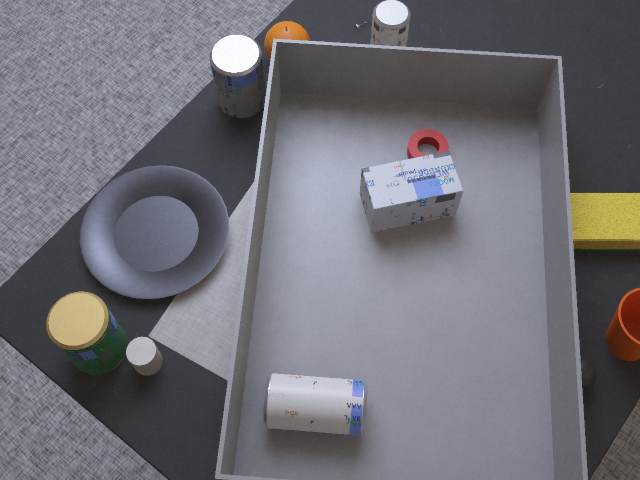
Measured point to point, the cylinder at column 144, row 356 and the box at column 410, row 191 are 40.5 centimetres apart.
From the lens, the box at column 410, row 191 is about 107.1 centimetres away.
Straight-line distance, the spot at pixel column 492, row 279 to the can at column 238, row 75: 44.8 centimetres.
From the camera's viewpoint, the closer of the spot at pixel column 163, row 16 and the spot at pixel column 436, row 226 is the spot at pixel column 436, row 226.
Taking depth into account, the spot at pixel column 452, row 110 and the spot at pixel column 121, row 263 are 53.5 centimetres apart.
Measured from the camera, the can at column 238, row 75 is 111.5 centimetres away.
